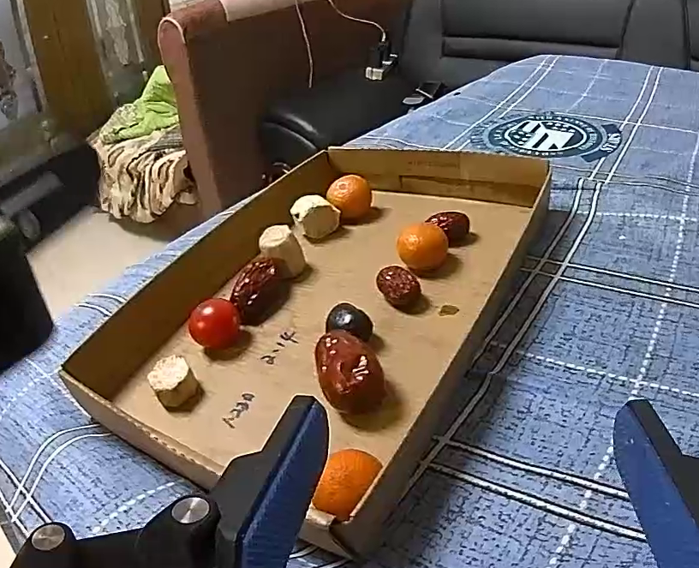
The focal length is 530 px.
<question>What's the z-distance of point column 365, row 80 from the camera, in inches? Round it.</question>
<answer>around 66 in</answer>
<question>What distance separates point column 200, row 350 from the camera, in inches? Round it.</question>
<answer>around 12 in</answer>
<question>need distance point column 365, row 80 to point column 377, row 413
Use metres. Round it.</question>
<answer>around 1.62 m</answer>
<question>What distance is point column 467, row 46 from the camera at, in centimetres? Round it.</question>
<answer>around 156 cm</answer>
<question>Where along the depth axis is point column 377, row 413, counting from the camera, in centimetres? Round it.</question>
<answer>around 25 cm</answer>
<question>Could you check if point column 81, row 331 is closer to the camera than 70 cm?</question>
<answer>yes</answer>
